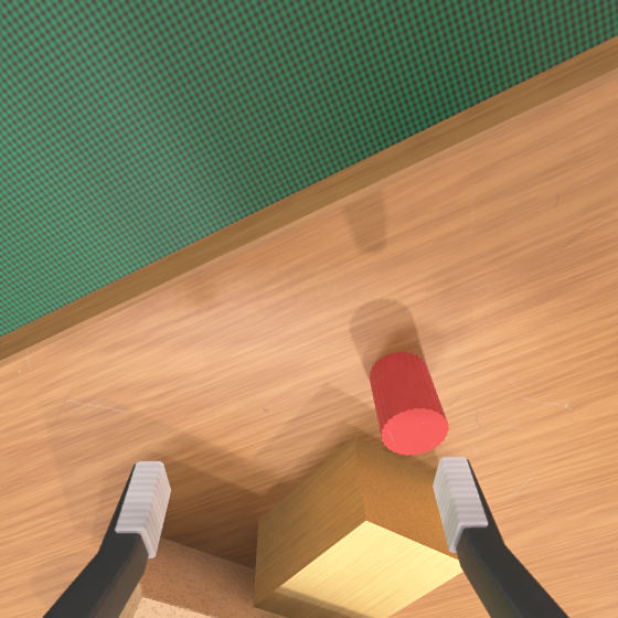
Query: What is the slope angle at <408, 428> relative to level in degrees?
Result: 0
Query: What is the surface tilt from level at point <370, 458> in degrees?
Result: 90
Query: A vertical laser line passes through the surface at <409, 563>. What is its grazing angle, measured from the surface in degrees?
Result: 90
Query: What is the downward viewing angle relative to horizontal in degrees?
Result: 57
